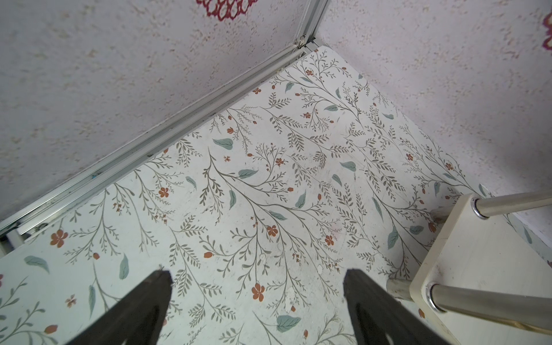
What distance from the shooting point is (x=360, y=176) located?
343mm

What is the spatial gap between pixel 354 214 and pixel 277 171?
0.466 feet

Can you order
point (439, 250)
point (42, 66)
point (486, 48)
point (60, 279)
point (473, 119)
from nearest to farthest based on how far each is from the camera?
point (42, 66)
point (60, 279)
point (439, 250)
point (486, 48)
point (473, 119)

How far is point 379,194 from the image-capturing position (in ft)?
1.104

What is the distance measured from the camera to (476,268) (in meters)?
0.249

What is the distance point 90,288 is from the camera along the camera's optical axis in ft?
0.714

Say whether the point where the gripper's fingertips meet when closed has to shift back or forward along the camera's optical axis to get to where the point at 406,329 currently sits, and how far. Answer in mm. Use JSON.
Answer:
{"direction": "back", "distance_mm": 36}

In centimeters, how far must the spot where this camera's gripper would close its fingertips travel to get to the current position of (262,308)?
18.6

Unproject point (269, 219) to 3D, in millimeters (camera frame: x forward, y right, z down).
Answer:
(285, 9, 68)

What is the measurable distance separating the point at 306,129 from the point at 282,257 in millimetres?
210

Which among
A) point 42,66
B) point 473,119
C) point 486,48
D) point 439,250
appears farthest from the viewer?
point 473,119

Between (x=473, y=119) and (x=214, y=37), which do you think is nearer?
(x=214, y=37)

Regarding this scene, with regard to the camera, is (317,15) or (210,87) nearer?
(210,87)

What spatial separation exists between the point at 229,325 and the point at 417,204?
0.354 meters

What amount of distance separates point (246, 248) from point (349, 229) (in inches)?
6.46

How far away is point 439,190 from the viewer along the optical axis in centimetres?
36.5

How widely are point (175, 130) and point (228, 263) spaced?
216 mm

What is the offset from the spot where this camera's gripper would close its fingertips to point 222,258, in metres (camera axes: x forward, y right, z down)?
(0.160, -0.054, 0.058)

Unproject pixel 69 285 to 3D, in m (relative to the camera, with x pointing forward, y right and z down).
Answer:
(0.215, -0.215, 0.120)

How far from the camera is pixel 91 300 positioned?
0.214m

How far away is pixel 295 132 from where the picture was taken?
0.349 metres

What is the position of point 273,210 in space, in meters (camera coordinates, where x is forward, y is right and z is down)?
(0.291, 0.016, 0.056)

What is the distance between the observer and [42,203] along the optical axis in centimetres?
26.6

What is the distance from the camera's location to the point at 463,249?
25.6 cm

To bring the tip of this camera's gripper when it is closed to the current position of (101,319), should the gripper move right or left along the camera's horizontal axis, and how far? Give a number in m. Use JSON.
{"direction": "left", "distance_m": 0.052}

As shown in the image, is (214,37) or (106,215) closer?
(106,215)

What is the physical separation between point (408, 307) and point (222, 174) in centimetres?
32.6
